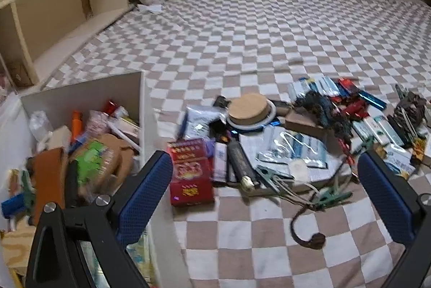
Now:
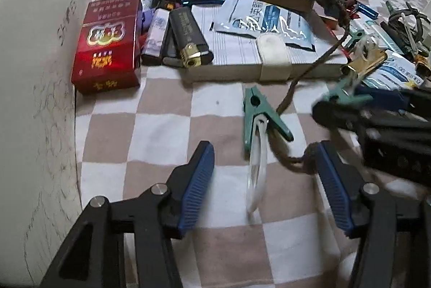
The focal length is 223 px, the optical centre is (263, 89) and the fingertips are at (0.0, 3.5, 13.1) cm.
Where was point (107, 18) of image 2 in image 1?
[186, 158]
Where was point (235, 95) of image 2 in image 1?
[276, 204]
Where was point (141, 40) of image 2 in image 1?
[210, 170]
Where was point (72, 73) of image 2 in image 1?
[170, 198]
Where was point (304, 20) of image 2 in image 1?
[321, 142]
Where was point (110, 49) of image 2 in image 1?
[194, 183]
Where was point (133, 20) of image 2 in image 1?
[205, 161]
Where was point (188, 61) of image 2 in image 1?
[246, 188]
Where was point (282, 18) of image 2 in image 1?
[305, 144]
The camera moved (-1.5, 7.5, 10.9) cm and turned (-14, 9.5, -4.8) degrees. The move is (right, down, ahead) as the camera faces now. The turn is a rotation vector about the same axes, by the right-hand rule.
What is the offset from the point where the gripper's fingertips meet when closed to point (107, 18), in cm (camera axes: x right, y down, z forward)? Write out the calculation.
Match in image 1: (186, 158)
Lens distortion: too large to triangulate
Estimated depth ≈ 14.9 cm
Right of the camera ≈ -13.3 cm
Down from the camera ≈ -6.0 cm
Offset = (right, down, depth) − fingertips = (-13.3, -6.0, 14.9) − (0.0, 3.5, 13.1) = (-13.3, -9.5, 1.8) cm
Is that point where the fingertips would close? no
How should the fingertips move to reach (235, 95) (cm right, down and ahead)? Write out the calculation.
Match in image 1: (276, 204)
Lens distortion: too large to triangulate
Estimated depth ≈ 16.9 cm
Right of the camera = (x − centre x) × depth / focal length = (235 − 263) × 16.9 / 223 = -2.1 cm
Down from the camera = (y − centre y) × depth / focal length = (95 − 89) × 16.9 / 223 = 0.5 cm
Offset = (right, down, depth) − fingertips = (-2.1, 0.5, 16.9) − (0.0, 3.5, 13.1) = (-2.1, -3.0, 3.8) cm
Is that point where the fingertips would close? no
